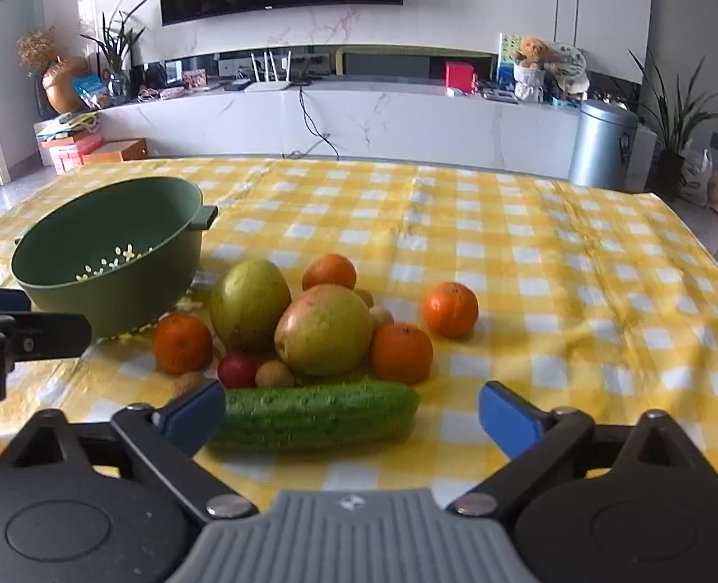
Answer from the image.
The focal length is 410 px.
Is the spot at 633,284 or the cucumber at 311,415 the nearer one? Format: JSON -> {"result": "cucumber at 311,415"}
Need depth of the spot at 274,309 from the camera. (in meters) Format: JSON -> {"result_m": 0.294}
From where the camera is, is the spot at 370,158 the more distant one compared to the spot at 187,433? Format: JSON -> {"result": true}
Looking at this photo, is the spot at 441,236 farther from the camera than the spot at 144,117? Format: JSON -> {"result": false}
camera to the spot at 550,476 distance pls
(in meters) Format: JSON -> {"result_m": 0.067}
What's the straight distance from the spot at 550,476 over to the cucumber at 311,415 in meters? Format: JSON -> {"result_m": 0.182}
